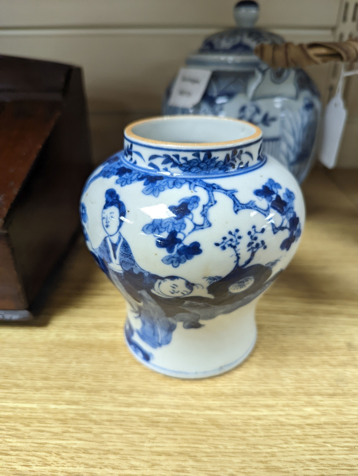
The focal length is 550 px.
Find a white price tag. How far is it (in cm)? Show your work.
Position in the image: (332, 131)
Edges: (327, 166), (338, 95)
Apparent size = √((338 - 327)² + (166 - 95)²) = 72 px
Physical size ≈ 5.4 cm
Distance = focal length × physical size / apparent size = 550 × 5.4 / 72 = 41.2 cm
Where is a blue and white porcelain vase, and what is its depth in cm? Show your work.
Position in the image: (192, 237)
Edges: (190, 376), (192, 115)
Apparent size = √((192 - 190)² + (376 - 115)²) = 261 px
Physical size ≈ 13.8 cm
Distance = focal length × physical size / apparent size = 550 × 13.8 / 261 = 29.1 cm
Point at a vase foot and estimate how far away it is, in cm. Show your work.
Position in the image: (193, 342)
Edges: (128, 346), (256, 338)
Apparent size = √((256 - 128)² + (346 - 338)²) = 128 px
Physical size ≈ 7.8 cm
Distance = focal length × physical size / apparent size = 550 × 7.8 / 128 = 33.5 cm
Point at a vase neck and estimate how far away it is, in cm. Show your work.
Position in the image: (194, 158)
Edges: (124, 157), (265, 159)
Apparent size = √((265 - 124)² + (159 - 157)²) = 141 px
Physical size ≈ 7.4 cm
Distance = focal length × physical size / apparent size = 550 × 7.4 / 141 = 28.9 cm
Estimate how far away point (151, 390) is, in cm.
32.7
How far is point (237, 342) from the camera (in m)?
0.34
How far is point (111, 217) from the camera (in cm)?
29.0
